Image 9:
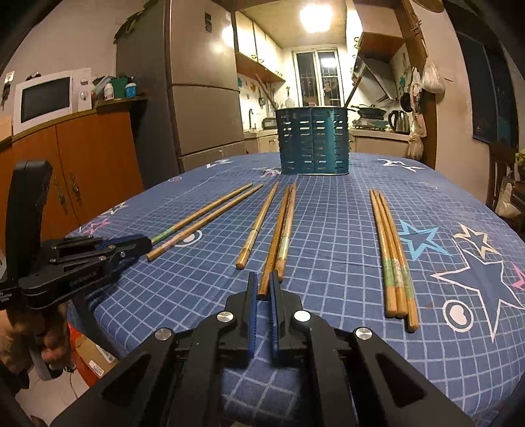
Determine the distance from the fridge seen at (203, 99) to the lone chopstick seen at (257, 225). 0.954m
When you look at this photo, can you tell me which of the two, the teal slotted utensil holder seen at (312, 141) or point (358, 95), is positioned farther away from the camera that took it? Point (358, 95)
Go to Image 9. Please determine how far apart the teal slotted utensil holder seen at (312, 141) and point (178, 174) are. 0.720m
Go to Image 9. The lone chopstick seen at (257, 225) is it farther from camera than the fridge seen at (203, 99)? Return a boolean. False
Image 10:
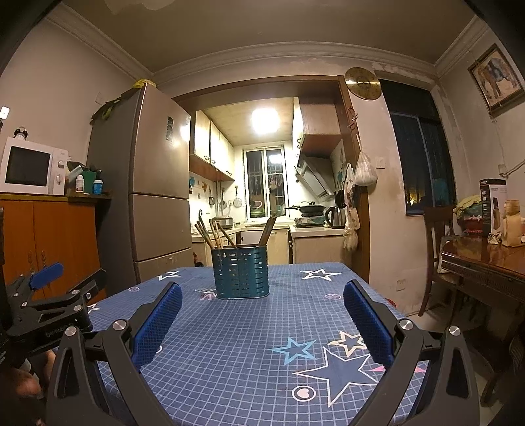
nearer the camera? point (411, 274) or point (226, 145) Point (411, 274)
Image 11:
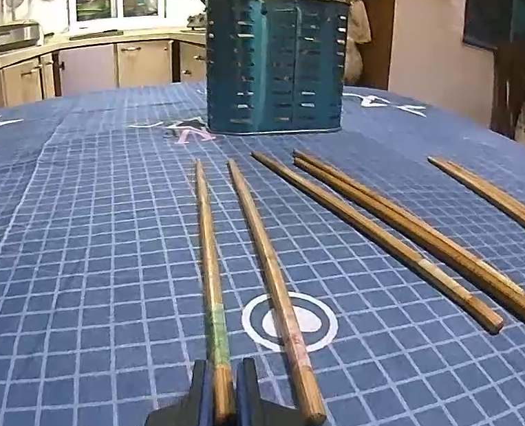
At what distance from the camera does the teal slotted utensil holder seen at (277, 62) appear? 0.383m
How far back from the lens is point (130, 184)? 0.280m
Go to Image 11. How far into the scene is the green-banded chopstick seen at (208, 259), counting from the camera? 0.189m
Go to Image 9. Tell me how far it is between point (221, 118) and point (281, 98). 2.542m
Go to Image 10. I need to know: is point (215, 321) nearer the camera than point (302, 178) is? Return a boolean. True
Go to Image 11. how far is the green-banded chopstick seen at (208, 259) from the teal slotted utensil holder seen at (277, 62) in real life 0.258m
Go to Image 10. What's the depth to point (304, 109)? 1.668m
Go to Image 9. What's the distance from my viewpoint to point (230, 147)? 1.133m
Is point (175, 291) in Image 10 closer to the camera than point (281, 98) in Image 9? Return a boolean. True
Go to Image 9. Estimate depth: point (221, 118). 1.012m
